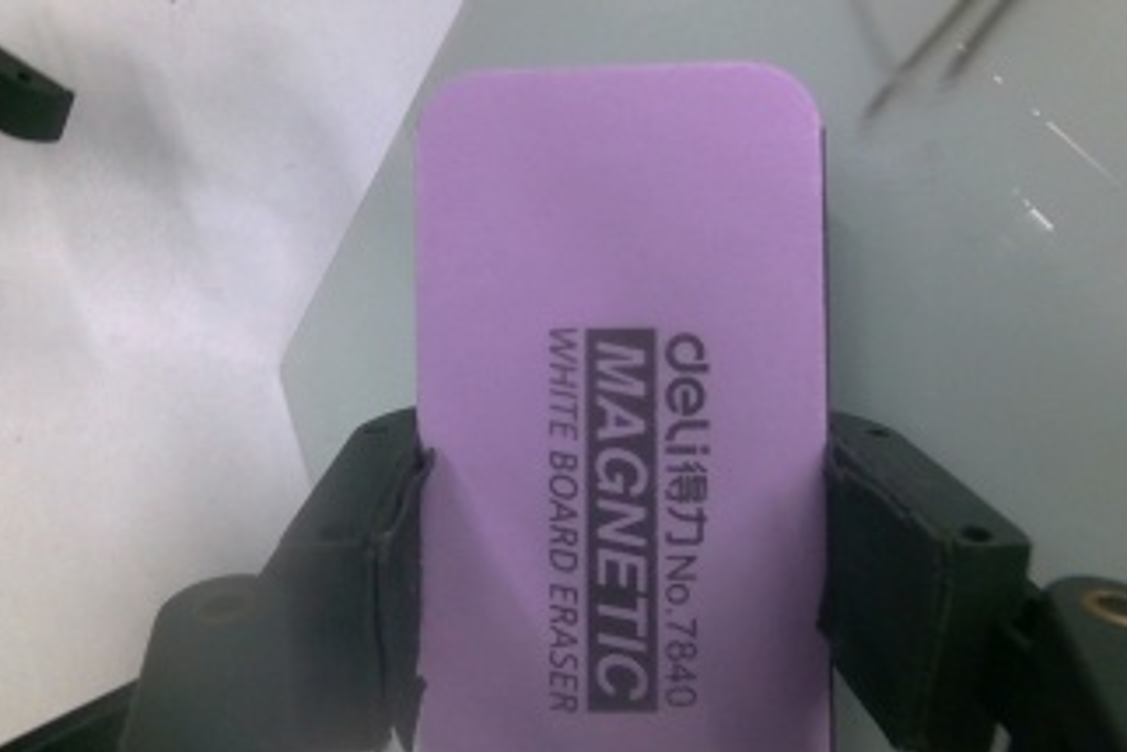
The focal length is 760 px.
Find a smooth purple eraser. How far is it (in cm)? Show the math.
Position in the image: (624, 341)
Edge pixels: (440, 453), (821, 450)
Size in pixels = √((821 − 440)² + (453 − 450)²) = 381 px
Physical size ≈ 4.4 cm
Depth = focal length × physical size / size in pixels = 760 × 4.4 / 381 = 8.8 cm
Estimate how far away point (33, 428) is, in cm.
23.1
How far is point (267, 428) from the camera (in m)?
0.248
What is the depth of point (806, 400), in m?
0.086
